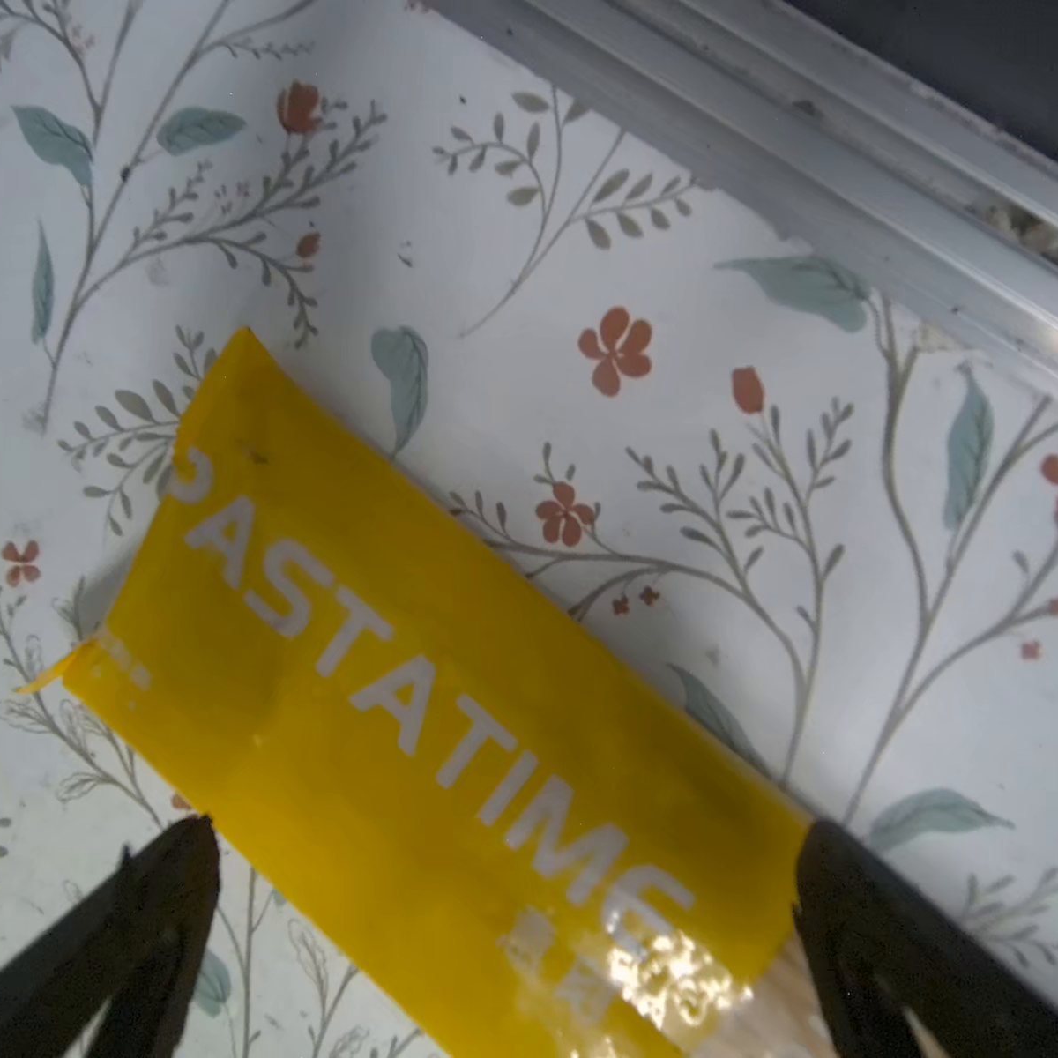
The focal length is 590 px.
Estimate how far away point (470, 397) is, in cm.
13.5
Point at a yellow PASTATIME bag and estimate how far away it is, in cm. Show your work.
Pixel: (534, 850)
Endpoints: (154, 522), (721, 1016)
Span in the image = √((721 − 154)² + (1016 − 522)²) = 752 px
Physical span ≈ 13.6 cm
Distance from the camera = focal length × physical span / span in the image = 590 × 13.6 / 752 = 10.7 cm
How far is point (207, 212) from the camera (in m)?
0.144
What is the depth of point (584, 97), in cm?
13.0
